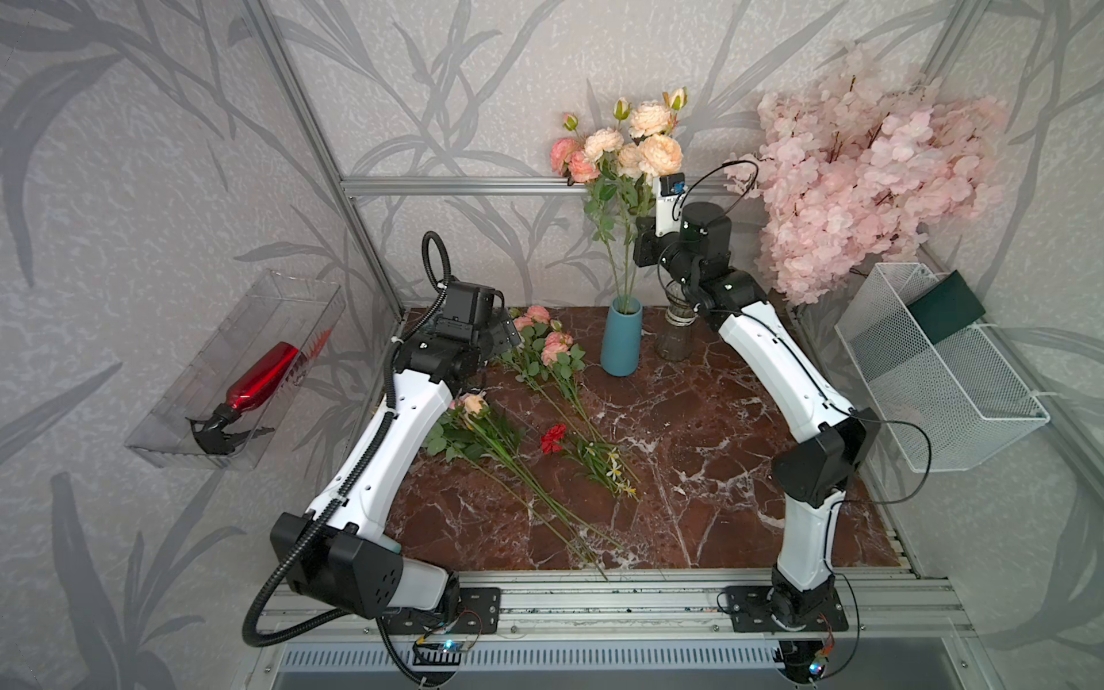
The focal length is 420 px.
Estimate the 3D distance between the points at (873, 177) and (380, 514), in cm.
78.9
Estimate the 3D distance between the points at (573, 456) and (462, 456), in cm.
24.3
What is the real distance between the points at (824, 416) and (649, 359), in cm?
63.4
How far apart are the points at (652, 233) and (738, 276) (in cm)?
15.9
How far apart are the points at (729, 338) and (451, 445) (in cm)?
63.7
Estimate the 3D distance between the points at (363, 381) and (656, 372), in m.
0.760
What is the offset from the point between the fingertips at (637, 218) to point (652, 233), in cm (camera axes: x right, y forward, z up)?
1.2, -9.1, -5.2
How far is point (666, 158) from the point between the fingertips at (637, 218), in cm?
13.4
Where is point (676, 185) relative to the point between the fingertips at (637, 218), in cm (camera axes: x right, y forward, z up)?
4.1, -13.2, 0.9
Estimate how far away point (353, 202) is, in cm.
98.7
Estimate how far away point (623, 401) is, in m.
1.039
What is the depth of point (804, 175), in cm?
71.2
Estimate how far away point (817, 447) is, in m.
0.475
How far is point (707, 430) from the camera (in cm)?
98.9
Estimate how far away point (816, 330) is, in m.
1.216
